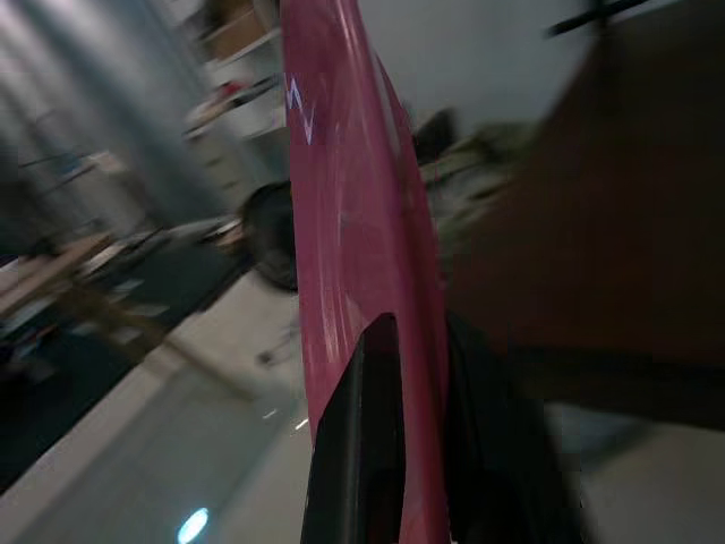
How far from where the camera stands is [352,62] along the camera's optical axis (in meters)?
0.086

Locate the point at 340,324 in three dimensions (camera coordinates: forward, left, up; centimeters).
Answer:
(18.6, 1.0, -2.3)

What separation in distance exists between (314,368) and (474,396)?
0.472 feet

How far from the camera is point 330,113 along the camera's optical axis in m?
0.161

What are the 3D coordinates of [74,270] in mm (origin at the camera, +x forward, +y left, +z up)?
(1151, 733, -7)

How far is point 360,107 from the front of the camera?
8.2cm

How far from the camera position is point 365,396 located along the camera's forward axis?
7.2 cm

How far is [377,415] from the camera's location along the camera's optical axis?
0.070m

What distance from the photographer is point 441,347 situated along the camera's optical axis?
8.0cm

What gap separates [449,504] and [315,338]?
141 millimetres

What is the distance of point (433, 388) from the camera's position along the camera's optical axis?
0.073 metres

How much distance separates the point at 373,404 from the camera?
0.233ft

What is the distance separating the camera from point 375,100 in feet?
0.266

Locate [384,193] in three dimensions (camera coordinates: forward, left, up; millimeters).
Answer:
(77, -3, 12)

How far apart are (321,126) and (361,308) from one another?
2.71 inches

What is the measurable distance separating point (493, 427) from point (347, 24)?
3.11 inches

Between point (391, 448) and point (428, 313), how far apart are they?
0.076ft
